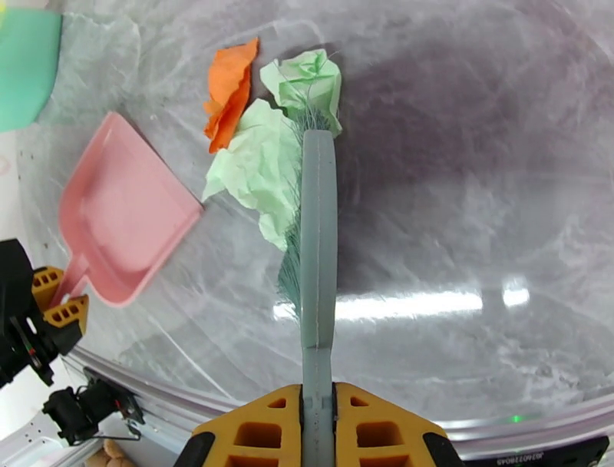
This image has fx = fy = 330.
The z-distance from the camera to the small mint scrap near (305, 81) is 6.7 inches.
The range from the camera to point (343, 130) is 7.0 inches.
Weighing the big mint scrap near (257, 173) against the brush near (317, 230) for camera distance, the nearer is the brush.
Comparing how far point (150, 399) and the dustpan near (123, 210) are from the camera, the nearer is the dustpan near (123, 210).
